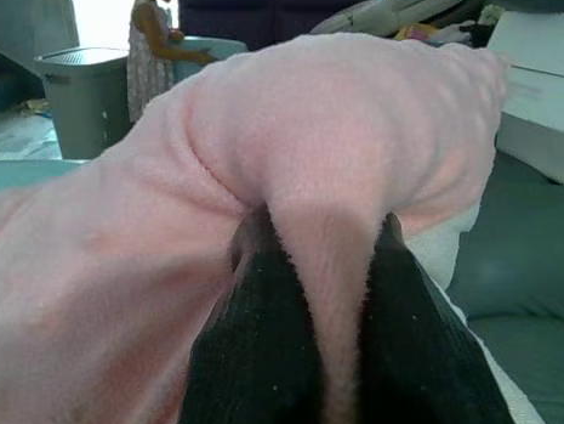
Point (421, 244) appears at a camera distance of 13 cm.
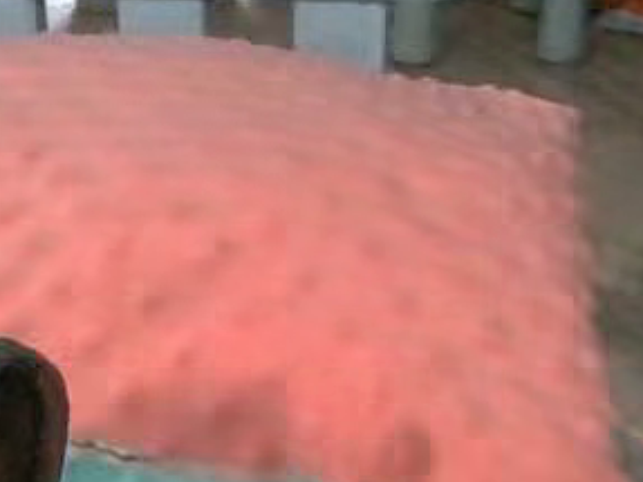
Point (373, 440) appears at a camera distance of 23 cm.
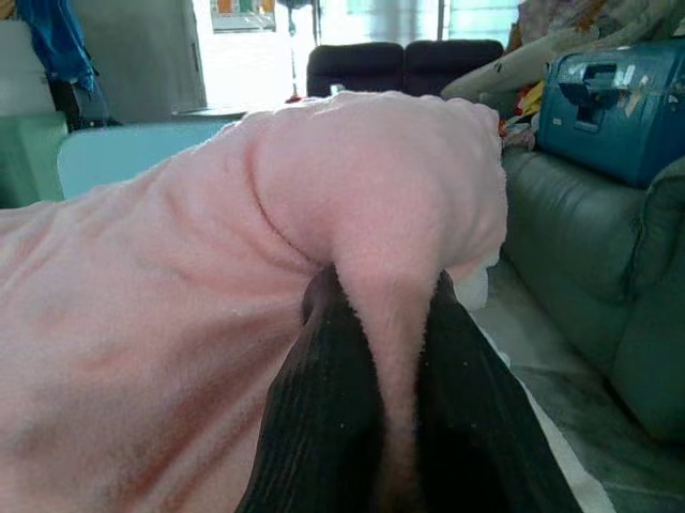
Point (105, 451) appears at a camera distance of 9 cm.
